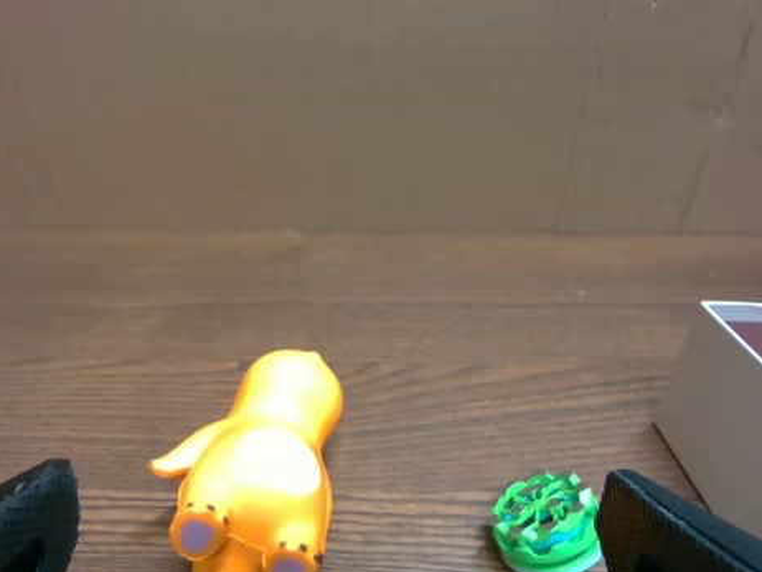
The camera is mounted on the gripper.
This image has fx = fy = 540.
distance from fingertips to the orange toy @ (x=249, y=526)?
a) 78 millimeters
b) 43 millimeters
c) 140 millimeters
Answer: c
